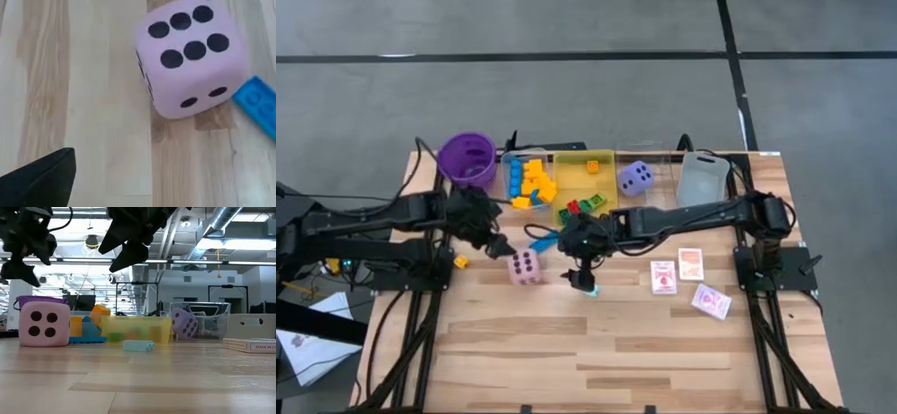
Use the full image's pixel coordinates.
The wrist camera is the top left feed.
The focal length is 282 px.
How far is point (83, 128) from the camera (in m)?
0.286
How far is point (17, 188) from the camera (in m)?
0.071
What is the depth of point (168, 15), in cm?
23.1
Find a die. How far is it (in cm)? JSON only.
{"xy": [190, 55], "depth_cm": 21.7}
